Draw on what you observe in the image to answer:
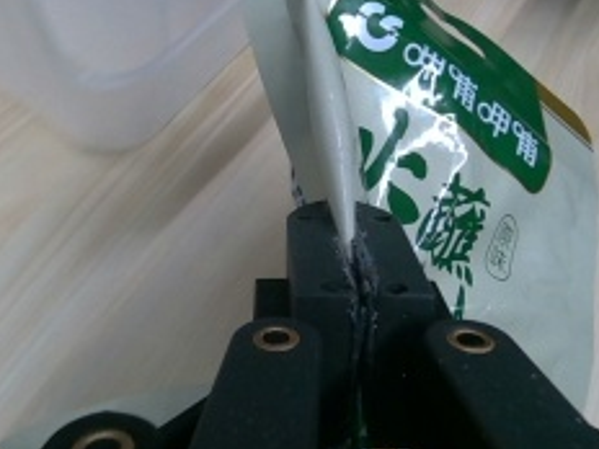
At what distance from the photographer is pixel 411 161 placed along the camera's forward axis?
0.120 meters

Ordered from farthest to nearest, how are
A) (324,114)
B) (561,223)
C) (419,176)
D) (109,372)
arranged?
(109,372) → (561,223) → (419,176) → (324,114)

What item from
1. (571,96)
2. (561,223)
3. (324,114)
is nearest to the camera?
(324,114)

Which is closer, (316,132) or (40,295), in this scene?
(316,132)

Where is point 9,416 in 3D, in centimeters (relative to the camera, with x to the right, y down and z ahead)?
(-8.6, 5.7, 16.5)

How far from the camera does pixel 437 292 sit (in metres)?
0.086

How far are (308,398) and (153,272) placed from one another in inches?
5.58

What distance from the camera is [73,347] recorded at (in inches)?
6.99

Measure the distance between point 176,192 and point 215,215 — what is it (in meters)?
0.017

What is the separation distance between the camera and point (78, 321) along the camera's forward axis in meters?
0.181

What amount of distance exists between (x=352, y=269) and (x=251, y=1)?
6.0 cm

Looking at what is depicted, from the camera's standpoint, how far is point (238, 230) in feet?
0.678

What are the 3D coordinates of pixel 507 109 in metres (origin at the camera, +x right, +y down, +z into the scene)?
(0.051, -0.028, 0.137)

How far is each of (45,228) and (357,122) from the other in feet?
0.427

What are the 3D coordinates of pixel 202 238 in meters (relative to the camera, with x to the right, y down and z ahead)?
(-0.035, 0.005, 0.203)

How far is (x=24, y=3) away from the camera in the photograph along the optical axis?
134 mm

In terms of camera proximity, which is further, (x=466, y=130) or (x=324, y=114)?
(x=466, y=130)

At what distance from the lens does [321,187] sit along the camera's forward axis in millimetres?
114

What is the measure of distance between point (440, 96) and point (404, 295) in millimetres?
59

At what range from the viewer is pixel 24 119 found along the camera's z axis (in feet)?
0.694

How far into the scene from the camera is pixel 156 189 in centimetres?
20.8

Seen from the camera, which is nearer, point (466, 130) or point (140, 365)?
point (466, 130)

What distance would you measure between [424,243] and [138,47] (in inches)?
6.62
